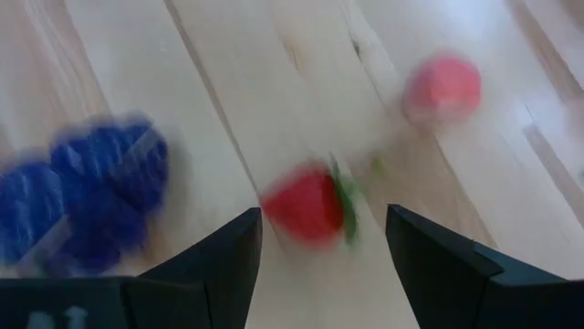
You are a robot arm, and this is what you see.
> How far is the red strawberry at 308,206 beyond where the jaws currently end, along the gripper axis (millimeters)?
8 mm
